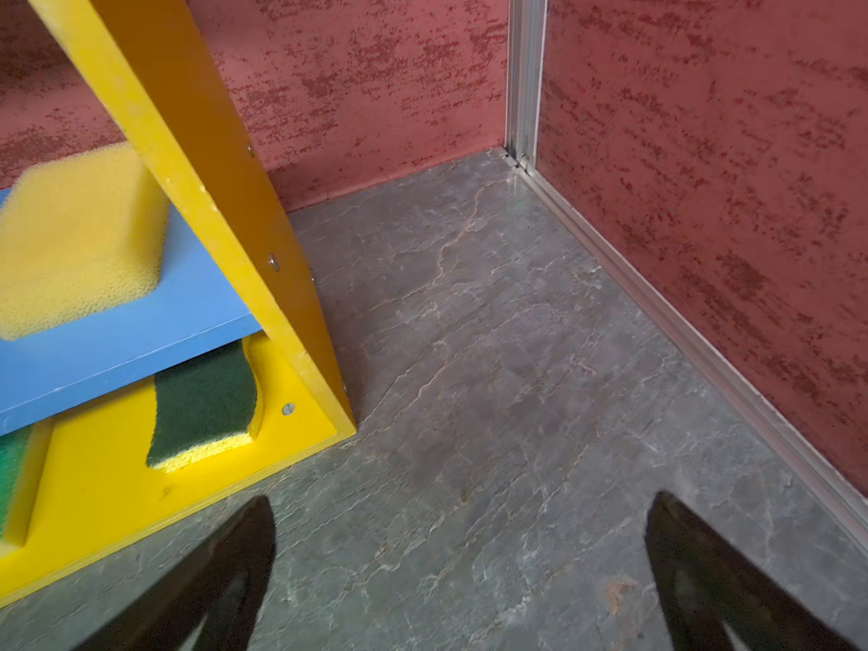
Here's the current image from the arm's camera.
**Question:** Robot self-check: advance 200 mm in gripper direction; still short of the green sponge @ (206, 392)? Write 1 for yes and 0 for no.
**Answer:** 0

**Question:** What's the left-right separation from the fingertips to the green sponge @ (206, 392)?
**Answer:** left: 178 mm

